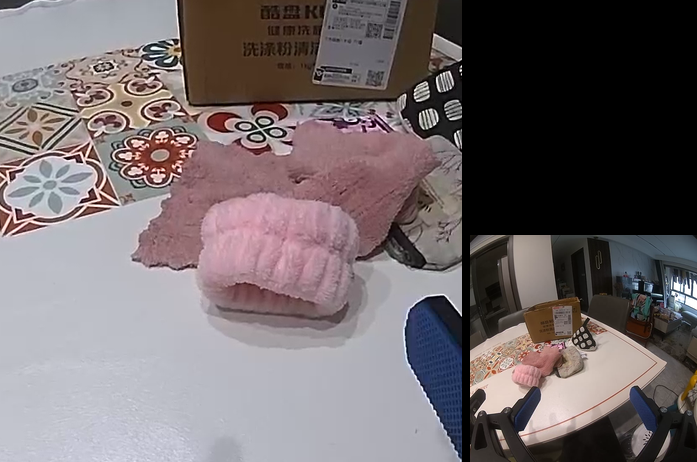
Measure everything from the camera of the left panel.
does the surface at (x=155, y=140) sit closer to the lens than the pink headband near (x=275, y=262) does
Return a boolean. False
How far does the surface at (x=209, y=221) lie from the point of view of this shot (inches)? 10.9 inches.
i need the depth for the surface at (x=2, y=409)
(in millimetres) 236 millimetres.
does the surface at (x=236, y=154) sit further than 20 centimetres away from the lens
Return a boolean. True
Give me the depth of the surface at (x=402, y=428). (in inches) 9.1 inches.
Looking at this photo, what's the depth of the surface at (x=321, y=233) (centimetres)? 25.7 centimetres.
